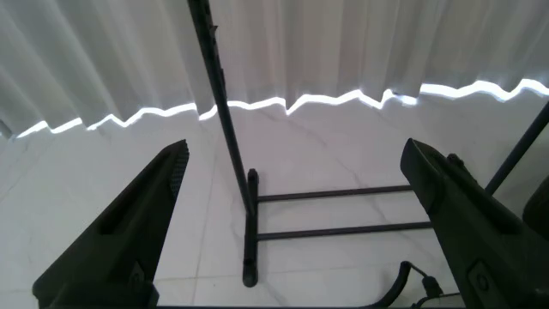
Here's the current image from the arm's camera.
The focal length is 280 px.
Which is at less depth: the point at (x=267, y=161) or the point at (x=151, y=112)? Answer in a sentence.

The point at (x=267, y=161) is closer.

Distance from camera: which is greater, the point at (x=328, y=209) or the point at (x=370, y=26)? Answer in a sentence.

I think the point at (x=370, y=26).

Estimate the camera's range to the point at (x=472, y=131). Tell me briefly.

About 1121 millimetres from the camera.

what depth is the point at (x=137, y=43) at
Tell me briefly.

Approximately 1118 millimetres.

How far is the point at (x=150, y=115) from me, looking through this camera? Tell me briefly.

Roughly 1359 millimetres from the viewpoint.

